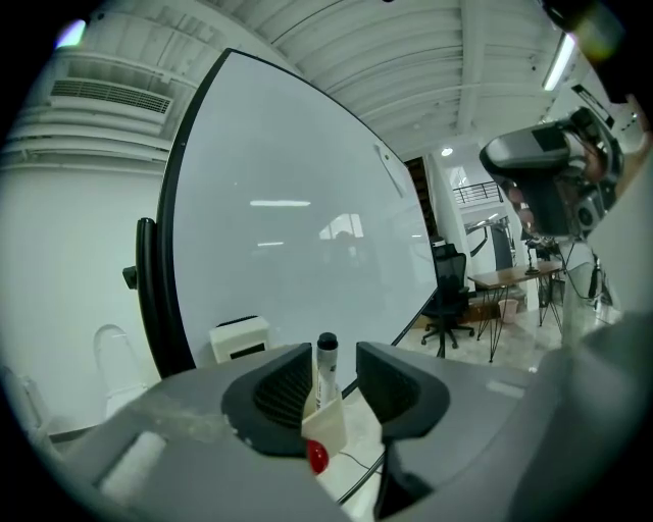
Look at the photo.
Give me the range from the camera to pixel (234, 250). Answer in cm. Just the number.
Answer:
16.6
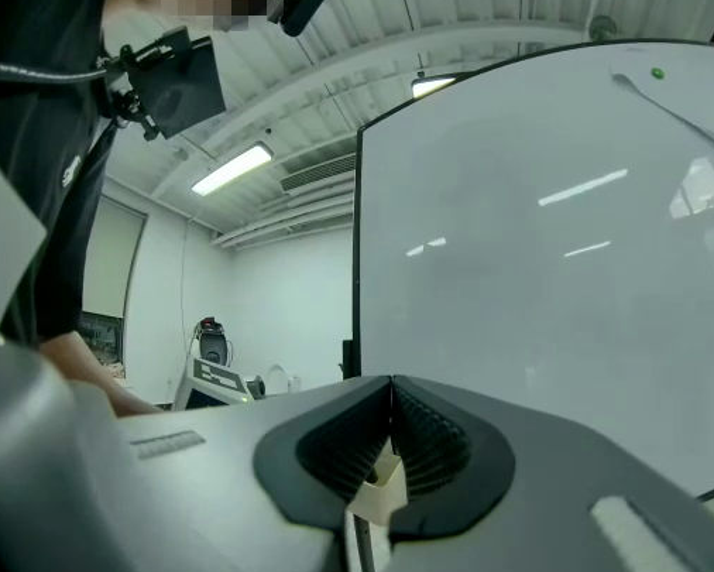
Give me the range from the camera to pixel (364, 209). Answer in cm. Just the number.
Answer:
44.8
